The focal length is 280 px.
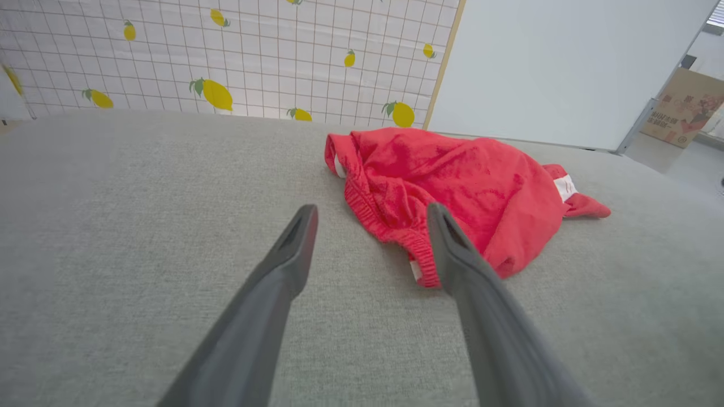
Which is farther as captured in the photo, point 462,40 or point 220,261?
point 462,40

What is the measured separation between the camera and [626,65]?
1.075 meters

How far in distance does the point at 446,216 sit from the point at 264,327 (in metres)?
0.065

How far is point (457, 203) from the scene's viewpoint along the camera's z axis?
0.800ft

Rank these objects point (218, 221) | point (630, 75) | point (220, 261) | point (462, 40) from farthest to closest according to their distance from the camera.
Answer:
point (630, 75)
point (462, 40)
point (218, 221)
point (220, 261)

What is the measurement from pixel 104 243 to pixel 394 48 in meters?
0.824

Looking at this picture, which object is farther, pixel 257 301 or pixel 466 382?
pixel 466 382

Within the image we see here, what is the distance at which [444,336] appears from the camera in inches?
6.81

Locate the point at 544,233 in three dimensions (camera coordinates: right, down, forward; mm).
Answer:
(155, 35, 227)

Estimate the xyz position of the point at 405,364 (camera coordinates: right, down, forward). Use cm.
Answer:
(2.7, 10.1, 15.8)

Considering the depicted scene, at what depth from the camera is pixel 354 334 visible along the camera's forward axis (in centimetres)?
16.5

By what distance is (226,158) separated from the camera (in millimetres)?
286

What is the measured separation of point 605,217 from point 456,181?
19.5cm

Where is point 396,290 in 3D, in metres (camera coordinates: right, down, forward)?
(0.025, 0.069, 0.191)

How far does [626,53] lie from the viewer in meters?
1.047

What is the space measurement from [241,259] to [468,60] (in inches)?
42.00

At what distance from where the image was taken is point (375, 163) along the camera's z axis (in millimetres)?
243

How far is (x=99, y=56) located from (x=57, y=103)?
0.228m

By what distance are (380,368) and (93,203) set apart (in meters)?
0.251

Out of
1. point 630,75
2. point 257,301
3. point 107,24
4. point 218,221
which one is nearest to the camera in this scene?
point 257,301

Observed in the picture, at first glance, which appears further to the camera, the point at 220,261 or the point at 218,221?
the point at 218,221

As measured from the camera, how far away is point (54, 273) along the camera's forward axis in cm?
16.4

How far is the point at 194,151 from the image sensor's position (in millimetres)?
290
